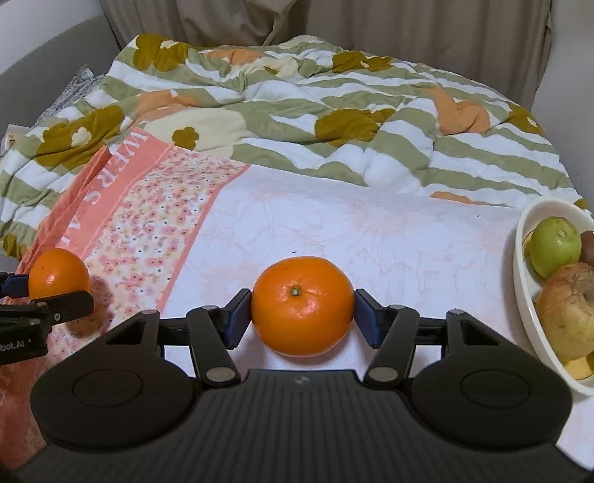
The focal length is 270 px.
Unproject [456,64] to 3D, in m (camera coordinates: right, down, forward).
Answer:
(0.722, -0.761, 0.968)

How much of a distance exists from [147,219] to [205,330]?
195 millimetres

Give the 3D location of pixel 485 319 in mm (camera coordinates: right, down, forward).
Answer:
(139, 69, 167)

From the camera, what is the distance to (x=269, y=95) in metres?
0.70

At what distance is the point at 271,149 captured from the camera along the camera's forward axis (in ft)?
1.88

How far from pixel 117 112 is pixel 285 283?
33.95 inches

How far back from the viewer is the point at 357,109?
2.160 ft

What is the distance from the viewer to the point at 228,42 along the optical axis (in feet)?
3.35

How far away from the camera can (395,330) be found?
7.9cm

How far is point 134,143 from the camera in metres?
0.30

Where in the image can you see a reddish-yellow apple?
(568, 320)

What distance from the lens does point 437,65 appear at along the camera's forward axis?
3.295ft

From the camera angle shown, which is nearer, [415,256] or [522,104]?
[415,256]

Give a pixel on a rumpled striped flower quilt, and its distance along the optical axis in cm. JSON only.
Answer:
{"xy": [334, 123], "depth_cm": 59.8}

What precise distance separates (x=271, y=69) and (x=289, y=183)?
2.359 feet

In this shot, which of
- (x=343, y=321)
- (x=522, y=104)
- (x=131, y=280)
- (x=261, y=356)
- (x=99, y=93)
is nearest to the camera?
(x=343, y=321)

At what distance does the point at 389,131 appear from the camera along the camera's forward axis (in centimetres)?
52.7

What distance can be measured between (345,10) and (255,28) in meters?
0.40

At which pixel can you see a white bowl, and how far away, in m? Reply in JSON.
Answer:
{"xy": [522, 260], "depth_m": 0.157}

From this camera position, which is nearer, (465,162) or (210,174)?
(210,174)

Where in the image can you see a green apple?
(555, 247)
